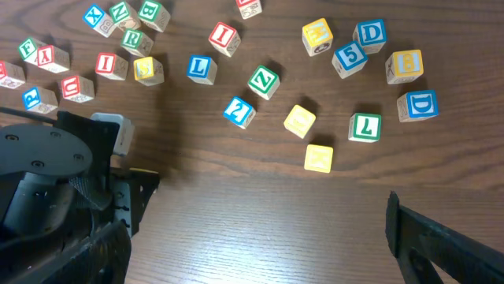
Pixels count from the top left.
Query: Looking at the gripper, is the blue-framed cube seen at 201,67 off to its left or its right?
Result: Left.
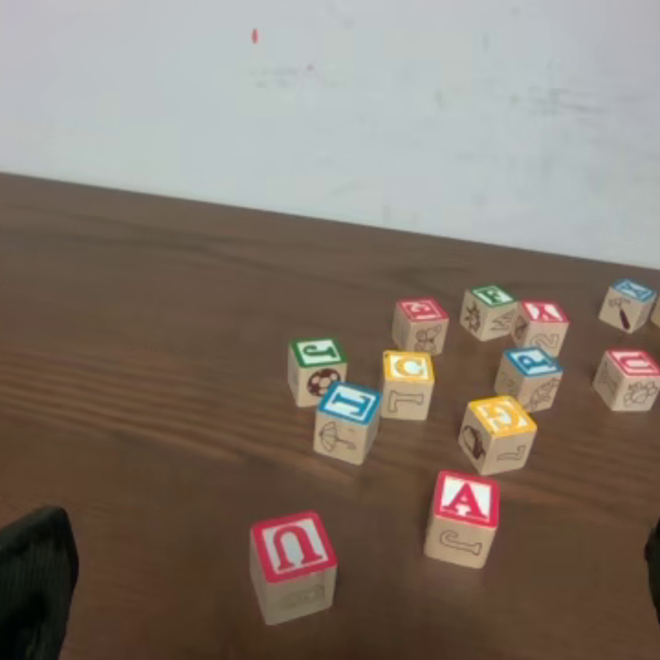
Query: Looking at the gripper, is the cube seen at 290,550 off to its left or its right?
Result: Left.
